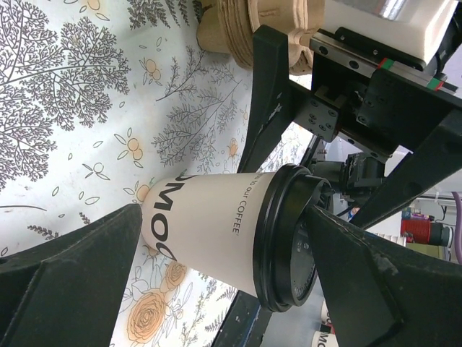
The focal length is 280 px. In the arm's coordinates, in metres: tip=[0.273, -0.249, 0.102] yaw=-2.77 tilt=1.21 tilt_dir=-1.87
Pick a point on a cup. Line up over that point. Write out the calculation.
Cup: pixel (232, 227)
Where the gripper would land: (118, 198)
Offset right in the image ≈ 0.008 m
Offset up in the image ≈ -0.010 m
Image right, in the arm's axes = (cos(yaw), sin(yaw)) = (cos(-2.77), sin(-2.77)) = (-0.932, -0.363)
Image up, in the arm's axes = (-sin(yaw), cos(yaw)) = (0.363, -0.932)
Move = offset right × image right + offset up × image up = 0.008 × (-0.932, -0.363) + (-0.010) × (0.363, -0.932) = (-0.011, 0.006) m
Target = tip + move = (0.273, -0.249) + (-0.011, 0.006) = (0.262, -0.243) m
Length of the move = √((-0.011)² + 0.006²) = 0.013 m
Lined up already (within 0.02 m)? 0.013 < 0.02, so yes
